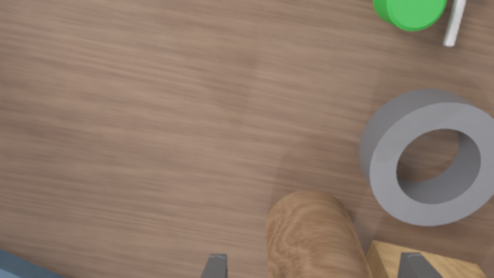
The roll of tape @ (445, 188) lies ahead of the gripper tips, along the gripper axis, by 5.6 centimetres.
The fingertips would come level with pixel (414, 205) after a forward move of 4.8 centimetres.
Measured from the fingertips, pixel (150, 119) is 9.2 centimetres away.
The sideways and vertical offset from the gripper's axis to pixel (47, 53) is 9.7 centimetres left and 4.7 centimetres up.
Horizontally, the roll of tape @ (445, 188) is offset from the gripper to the right.
